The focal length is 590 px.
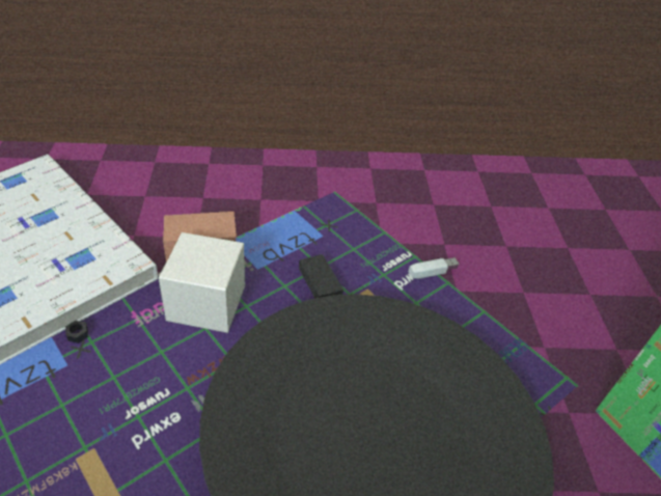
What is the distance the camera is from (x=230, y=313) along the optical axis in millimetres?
477

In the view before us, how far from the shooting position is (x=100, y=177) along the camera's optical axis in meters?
0.610

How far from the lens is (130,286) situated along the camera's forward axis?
497 mm

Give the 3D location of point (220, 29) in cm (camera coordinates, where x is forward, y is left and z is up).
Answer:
(237.1, 44.9, 89.0)

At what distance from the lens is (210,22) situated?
241.4cm

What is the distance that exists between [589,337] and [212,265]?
320 millimetres

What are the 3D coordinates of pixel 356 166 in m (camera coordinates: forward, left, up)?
(0.661, -0.028, 0.091)

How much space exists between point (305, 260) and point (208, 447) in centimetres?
19.7

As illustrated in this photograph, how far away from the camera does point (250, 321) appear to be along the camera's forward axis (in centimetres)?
49.0

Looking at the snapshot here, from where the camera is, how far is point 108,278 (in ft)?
1.589

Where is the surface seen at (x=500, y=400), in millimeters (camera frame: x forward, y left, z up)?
(441, -123, -111)

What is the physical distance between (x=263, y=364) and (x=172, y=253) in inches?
4.51

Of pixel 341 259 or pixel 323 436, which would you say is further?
pixel 341 259

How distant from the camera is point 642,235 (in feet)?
2.017

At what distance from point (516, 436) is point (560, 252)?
227 millimetres

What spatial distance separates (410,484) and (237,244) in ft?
0.726

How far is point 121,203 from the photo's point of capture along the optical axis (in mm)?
583

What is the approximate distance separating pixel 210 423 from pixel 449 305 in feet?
0.769

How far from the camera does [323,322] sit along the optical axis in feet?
1.569
